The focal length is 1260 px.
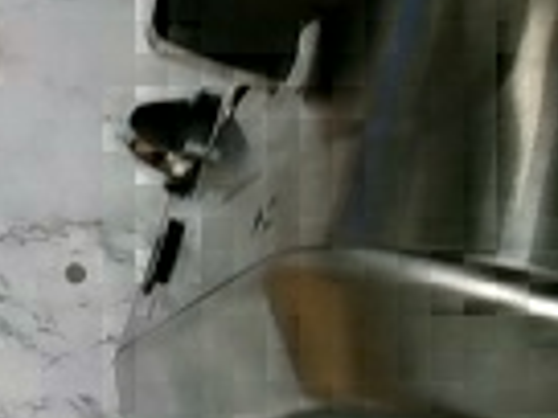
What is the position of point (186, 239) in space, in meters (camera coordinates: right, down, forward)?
(-0.021, 0.007, 0.287)

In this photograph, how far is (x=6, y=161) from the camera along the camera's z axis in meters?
0.355

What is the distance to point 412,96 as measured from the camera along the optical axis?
20.0cm

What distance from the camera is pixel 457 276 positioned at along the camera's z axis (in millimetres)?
190

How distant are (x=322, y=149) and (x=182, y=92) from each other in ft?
0.570

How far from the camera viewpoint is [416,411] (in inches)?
7.66

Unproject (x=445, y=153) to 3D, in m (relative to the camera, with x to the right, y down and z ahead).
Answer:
(0.025, -0.008, 0.197)

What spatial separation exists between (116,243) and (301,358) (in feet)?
0.519

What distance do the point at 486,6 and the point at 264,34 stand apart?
37 millimetres

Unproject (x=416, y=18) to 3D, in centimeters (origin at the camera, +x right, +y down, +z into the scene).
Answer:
(2.1, -3.0, 20.3)

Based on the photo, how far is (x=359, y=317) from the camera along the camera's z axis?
0.198m

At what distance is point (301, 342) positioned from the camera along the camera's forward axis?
0.683 feet

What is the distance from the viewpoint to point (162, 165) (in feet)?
1.011

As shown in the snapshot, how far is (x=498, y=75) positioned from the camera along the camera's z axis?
197 millimetres

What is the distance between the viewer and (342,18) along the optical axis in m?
0.213

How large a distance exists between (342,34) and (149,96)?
0.168 meters
